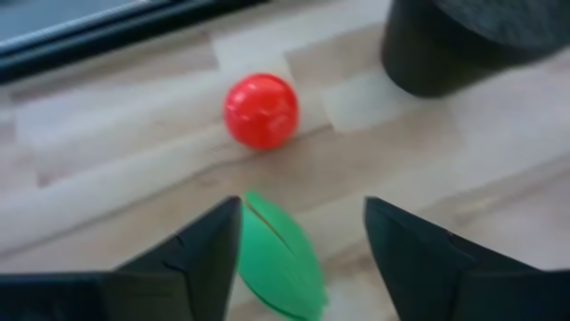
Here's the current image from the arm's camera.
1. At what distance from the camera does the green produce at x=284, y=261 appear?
roughly 171 mm
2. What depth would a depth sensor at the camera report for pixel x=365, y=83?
roughly 241 mm
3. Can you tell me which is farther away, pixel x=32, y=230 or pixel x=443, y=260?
pixel x=32, y=230
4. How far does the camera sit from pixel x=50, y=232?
roughly 217 mm
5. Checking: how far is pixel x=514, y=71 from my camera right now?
roughly 241 mm
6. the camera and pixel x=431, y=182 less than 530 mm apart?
yep
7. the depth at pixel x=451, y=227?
roughly 214 mm
